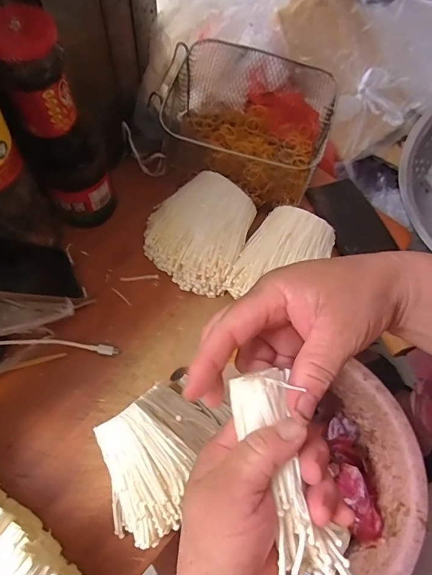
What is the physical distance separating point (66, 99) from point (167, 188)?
0.634 ft

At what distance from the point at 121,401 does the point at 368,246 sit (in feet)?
1.274

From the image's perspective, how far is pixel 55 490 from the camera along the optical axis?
1.355 feet

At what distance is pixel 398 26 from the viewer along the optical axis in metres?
0.702

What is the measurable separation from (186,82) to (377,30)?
0.369 meters

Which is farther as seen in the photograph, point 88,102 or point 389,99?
point 389,99

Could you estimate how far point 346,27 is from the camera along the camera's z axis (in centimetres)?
71.2

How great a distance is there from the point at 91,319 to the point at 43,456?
0.163m

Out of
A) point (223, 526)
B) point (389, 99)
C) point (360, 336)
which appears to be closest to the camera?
point (223, 526)

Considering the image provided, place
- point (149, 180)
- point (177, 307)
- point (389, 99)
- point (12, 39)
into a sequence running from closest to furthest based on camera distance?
point (12, 39) < point (177, 307) < point (149, 180) < point (389, 99)

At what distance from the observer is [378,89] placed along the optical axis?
2.409ft

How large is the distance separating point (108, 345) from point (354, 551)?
0.457 m

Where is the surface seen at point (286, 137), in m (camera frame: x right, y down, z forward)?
(0.108, -0.229, 0.643)

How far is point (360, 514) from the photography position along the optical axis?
1.868 ft

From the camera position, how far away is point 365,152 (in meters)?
0.730

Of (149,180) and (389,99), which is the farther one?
(389,99)

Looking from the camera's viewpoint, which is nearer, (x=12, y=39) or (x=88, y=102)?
(x=12, y=39)

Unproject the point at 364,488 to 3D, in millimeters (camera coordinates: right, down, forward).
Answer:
(217, 294, 573)

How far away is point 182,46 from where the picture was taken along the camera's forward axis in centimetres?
55.1

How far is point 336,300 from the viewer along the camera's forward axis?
9.22 inches

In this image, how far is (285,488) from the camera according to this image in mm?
222

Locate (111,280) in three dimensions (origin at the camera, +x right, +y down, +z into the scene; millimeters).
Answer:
(-135, -8, 524)

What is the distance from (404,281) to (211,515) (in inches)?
7.04
